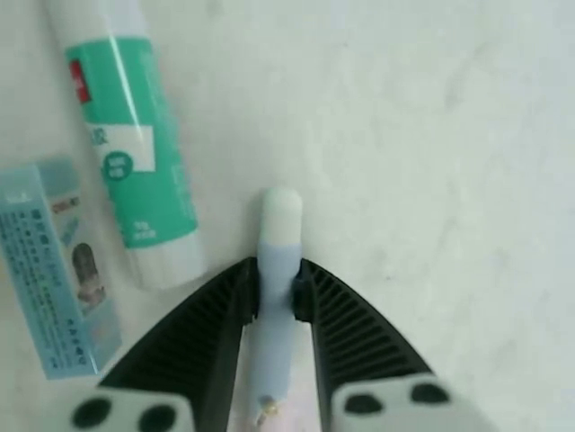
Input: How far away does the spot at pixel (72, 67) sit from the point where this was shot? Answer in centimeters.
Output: 11.5 cm
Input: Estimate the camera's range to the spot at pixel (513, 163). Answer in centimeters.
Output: 15.4 cm
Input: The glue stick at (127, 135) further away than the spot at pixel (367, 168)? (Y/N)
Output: N
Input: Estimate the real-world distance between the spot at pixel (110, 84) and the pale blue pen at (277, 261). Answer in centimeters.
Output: 7.1 cm
